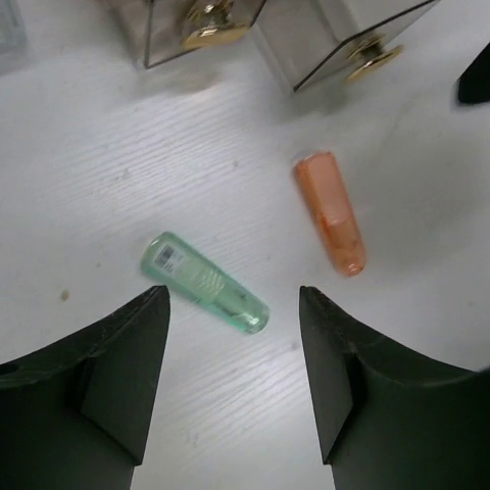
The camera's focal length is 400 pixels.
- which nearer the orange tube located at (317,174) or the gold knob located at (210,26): The gold knob.
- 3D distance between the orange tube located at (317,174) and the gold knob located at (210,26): 11 cm.
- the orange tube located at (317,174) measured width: 3 cm.
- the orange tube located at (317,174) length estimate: 8 cm.
